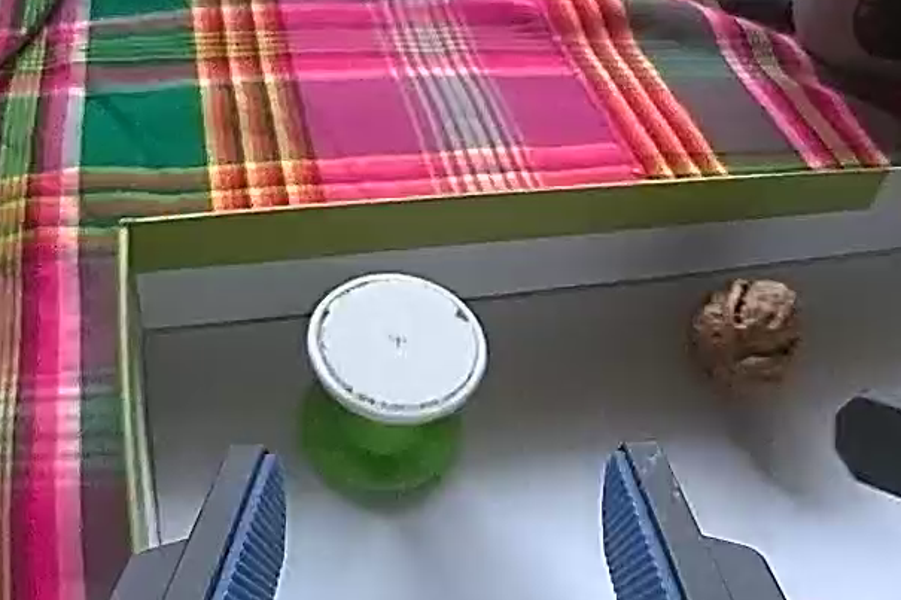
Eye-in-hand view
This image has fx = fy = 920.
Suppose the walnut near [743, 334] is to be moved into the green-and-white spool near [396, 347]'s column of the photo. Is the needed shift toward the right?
No
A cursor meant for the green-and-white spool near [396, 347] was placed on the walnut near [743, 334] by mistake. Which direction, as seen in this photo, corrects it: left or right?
Left
